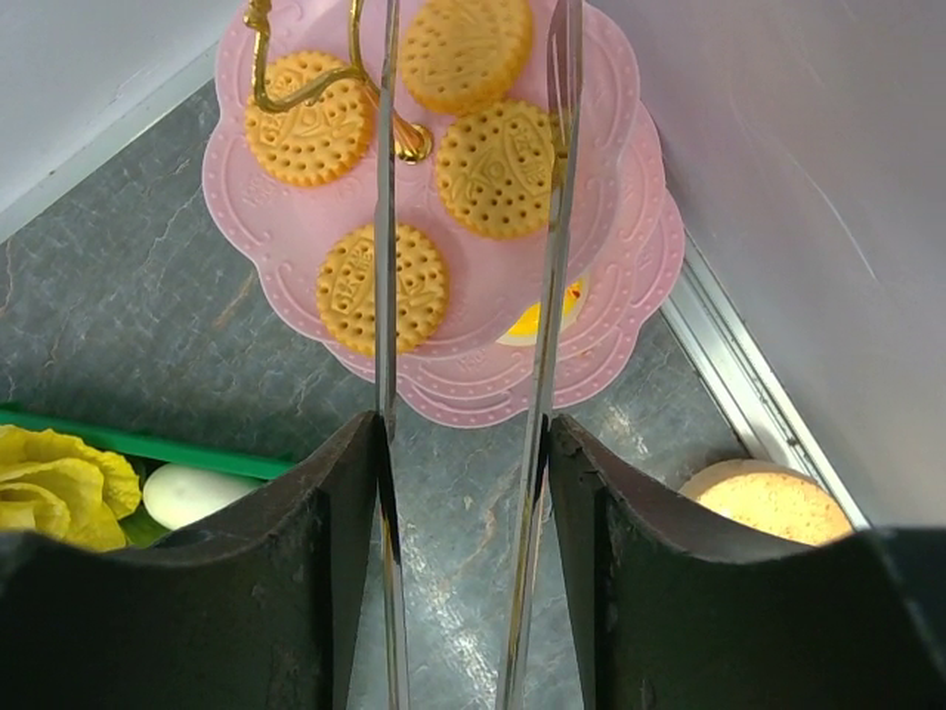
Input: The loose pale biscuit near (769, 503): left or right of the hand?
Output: Right
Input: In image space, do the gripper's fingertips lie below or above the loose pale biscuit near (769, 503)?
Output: Above
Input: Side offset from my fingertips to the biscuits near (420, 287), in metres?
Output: Left 0.014 metres
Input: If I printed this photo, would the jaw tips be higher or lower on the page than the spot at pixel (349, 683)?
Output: Higher
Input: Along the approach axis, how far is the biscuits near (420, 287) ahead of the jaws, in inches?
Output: Approximately 2.6 inches
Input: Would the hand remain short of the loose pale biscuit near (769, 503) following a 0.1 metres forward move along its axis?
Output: No
